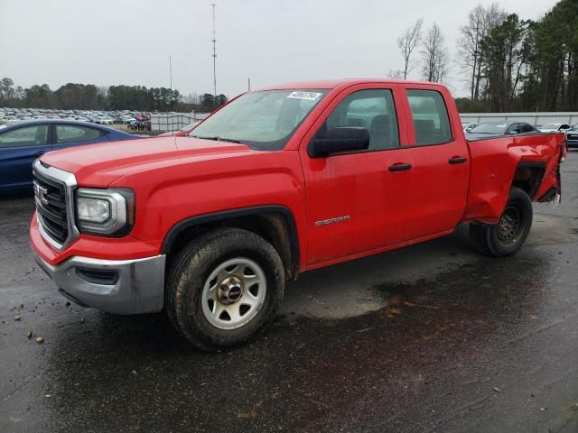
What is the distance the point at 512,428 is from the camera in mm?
2531

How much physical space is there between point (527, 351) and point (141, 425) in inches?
103

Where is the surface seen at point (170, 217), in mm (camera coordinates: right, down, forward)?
(-719, 8, 2881)

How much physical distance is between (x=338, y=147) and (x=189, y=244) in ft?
4.22

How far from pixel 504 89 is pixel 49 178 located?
65.8 metres

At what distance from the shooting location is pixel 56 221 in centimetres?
314

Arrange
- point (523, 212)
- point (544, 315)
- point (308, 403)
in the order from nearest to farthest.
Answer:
point (308, 403) < point (544, 315) < point (523, 212)

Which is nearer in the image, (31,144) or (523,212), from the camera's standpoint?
(523,212)

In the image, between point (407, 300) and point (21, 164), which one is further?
point (21, 164)

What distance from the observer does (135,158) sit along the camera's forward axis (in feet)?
10.2

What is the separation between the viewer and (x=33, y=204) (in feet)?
27.2

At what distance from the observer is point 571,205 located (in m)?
8.92

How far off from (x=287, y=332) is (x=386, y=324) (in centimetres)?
81

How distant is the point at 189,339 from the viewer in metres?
3.16

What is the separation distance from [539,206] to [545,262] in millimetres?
3735

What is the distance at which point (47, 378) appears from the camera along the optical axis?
2977mm

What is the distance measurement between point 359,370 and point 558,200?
4.67m

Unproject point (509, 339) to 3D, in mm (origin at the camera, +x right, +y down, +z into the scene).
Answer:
(1649, 920, 3553)

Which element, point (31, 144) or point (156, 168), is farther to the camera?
point (31, 144)

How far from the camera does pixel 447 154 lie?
450cm

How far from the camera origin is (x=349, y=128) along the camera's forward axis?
136 inches

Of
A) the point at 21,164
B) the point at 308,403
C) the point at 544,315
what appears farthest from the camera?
the point at 21,164

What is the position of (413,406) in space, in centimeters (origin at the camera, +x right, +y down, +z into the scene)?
(71, 109, 272)
